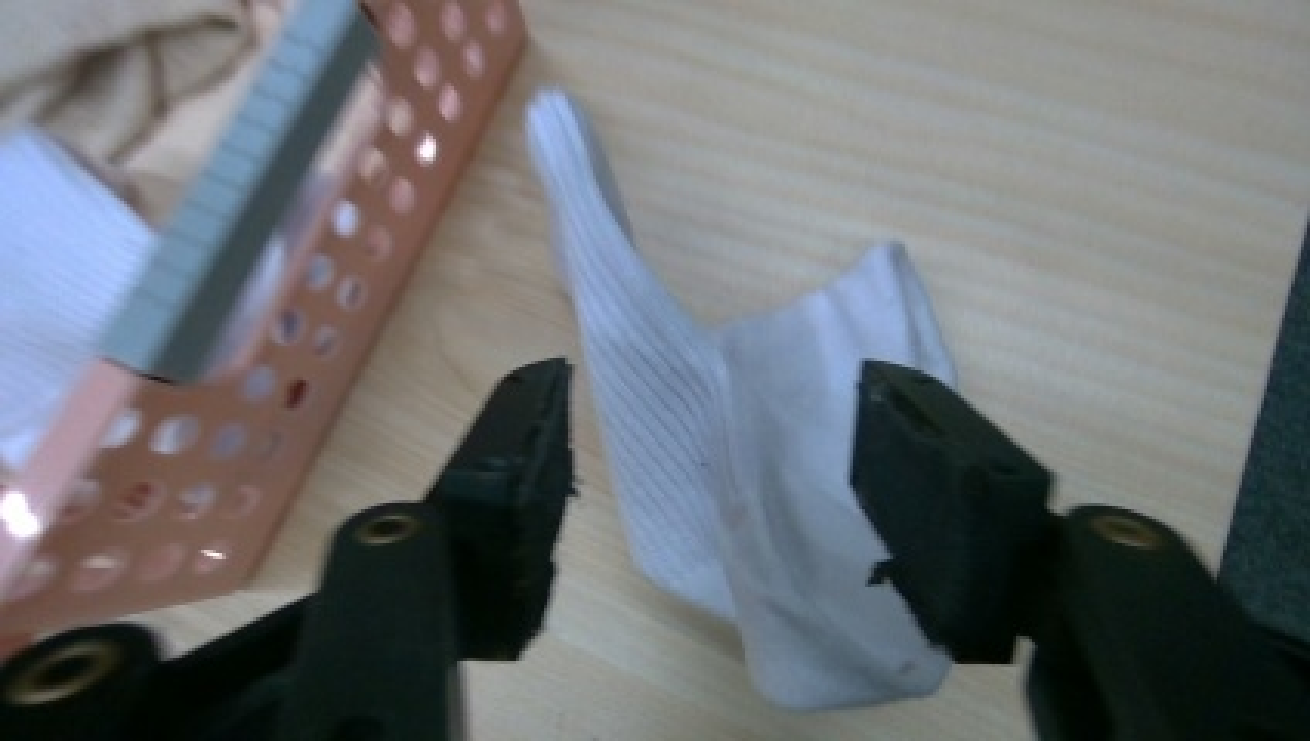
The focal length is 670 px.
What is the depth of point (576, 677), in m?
0.171
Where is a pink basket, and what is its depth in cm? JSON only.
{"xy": [146, 498], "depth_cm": 13.9}
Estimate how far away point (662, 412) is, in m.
0.169
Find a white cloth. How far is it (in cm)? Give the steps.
Pixel: (724, 402)
Opposite edges: (602, 426), (940, 339)
Size in the image = √((940 − 602)² + (426 − 339)²) = 349 px
True size ≈ 9.0 cm
Depth = focal length × true size ÷ size in the image = 670 × 9.0 ÷ 349 = 17.3 cm
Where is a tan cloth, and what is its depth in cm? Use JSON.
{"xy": [103, 57], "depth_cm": 20.9}
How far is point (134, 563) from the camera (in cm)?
14.3
